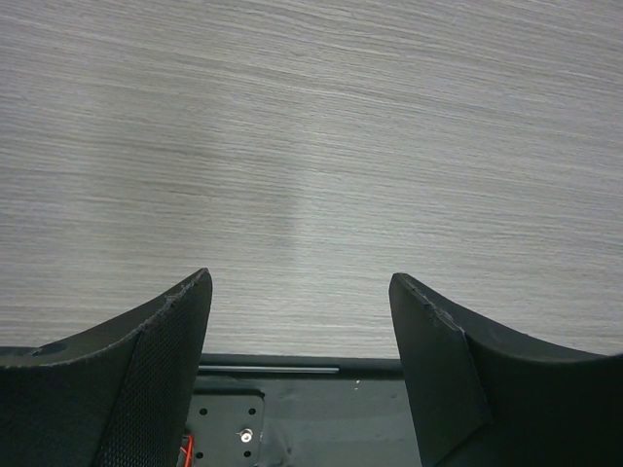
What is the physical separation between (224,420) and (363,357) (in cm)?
13.2

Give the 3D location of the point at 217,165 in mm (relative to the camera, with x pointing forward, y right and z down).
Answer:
(294, -73, -54)

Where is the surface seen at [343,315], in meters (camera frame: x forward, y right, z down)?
(0.335, 0.027, 0.070)

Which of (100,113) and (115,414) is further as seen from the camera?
(100,113)

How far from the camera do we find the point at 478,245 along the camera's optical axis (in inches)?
13.85

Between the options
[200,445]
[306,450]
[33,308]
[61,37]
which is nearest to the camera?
[61,37]

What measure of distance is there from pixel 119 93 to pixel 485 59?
0.296m

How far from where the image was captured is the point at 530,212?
1.174ft

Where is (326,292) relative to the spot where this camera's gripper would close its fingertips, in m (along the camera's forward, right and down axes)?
(0.179, 0.016, 0.030)

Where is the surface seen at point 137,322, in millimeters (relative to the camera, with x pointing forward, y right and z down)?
(94, -43, 21)

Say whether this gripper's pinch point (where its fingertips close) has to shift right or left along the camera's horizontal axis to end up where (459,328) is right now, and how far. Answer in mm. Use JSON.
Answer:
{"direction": "right", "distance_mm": 38}

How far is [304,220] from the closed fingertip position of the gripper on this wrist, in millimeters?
168

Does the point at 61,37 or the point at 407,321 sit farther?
the point at 61,37

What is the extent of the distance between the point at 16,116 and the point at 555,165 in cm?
44.4

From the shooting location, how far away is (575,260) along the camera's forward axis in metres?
0.377

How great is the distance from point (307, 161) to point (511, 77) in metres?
0.198

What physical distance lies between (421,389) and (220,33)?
0.904 feet

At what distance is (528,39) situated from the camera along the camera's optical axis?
330 millimetres

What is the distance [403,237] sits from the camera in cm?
33.5

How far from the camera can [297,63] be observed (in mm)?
294

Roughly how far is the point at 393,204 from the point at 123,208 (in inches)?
8.52

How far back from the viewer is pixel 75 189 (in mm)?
276

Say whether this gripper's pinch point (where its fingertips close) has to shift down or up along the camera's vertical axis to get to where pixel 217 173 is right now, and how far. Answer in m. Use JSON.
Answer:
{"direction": "up", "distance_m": 0.066}

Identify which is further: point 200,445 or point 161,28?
point 200,445

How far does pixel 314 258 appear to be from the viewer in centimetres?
32.2

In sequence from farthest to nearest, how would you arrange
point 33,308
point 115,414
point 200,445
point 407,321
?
point 200,445 > point 33,308 > point 407,321 > point 115,414

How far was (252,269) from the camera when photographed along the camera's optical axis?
1.024 ft
